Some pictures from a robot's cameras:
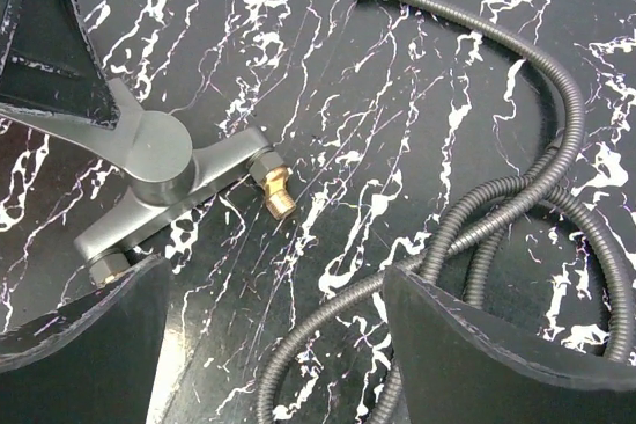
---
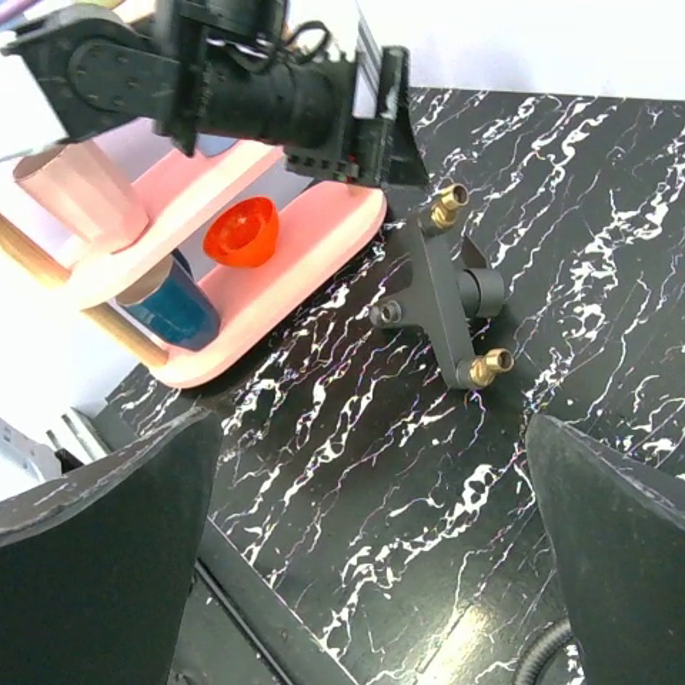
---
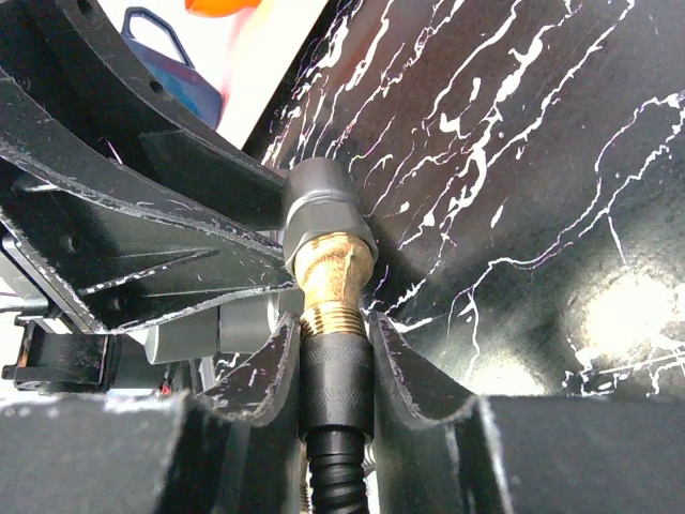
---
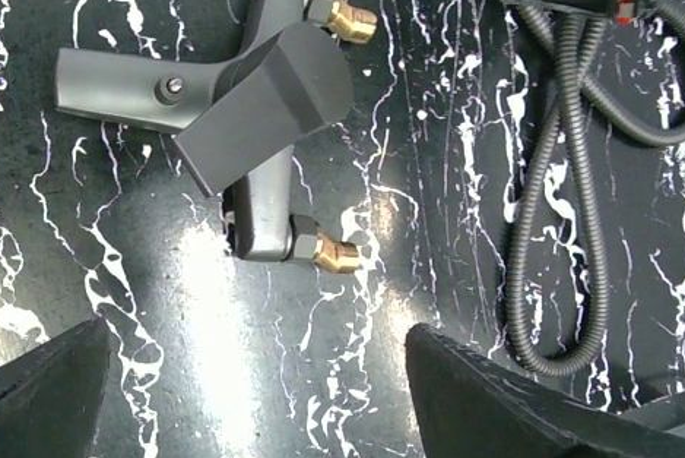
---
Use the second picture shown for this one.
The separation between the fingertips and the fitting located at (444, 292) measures 382 millimetres.
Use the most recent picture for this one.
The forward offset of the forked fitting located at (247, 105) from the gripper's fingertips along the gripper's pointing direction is 112 millimetres.
